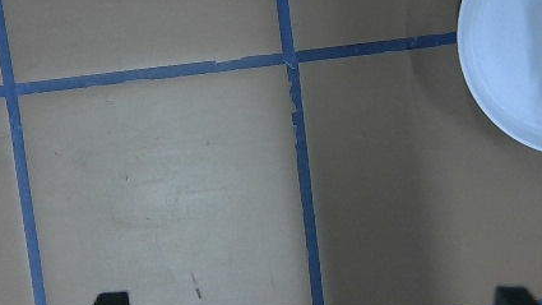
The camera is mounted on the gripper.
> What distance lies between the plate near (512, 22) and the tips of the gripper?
My estimate: 401 mm.
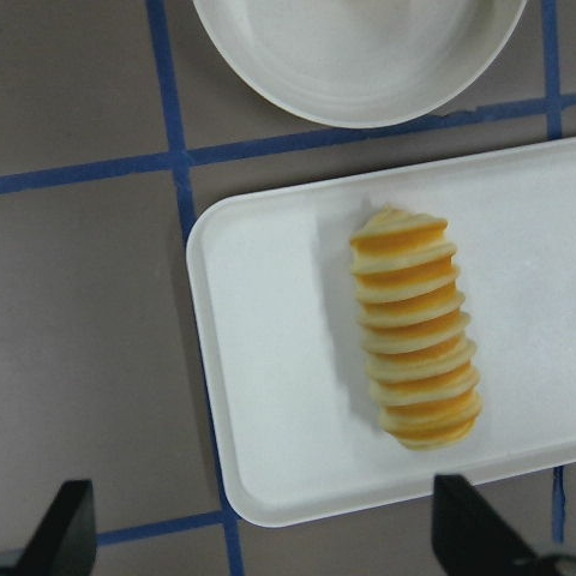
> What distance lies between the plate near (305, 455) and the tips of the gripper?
My estimate: 231 mm.
